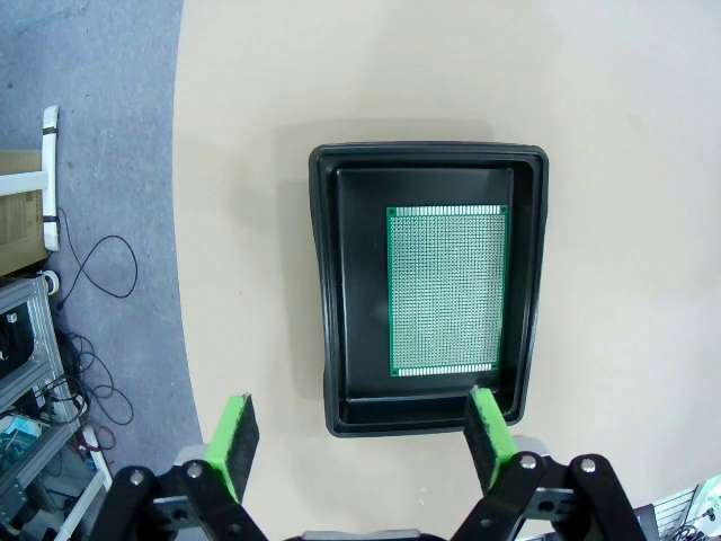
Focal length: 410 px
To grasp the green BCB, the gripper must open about 0.079 m.
